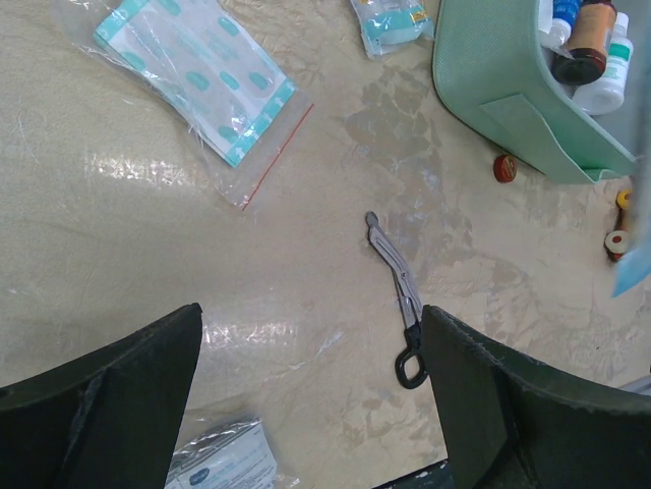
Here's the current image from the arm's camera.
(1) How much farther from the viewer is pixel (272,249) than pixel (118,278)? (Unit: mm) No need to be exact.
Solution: 47
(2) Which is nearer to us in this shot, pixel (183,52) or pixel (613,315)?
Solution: pixel (183,52)
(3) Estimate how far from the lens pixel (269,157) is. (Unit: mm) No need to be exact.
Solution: 237
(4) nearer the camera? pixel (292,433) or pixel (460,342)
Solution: pixel (460,342)
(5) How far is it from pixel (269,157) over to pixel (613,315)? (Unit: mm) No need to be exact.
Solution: 532
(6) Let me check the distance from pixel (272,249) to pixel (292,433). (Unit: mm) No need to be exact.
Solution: 121
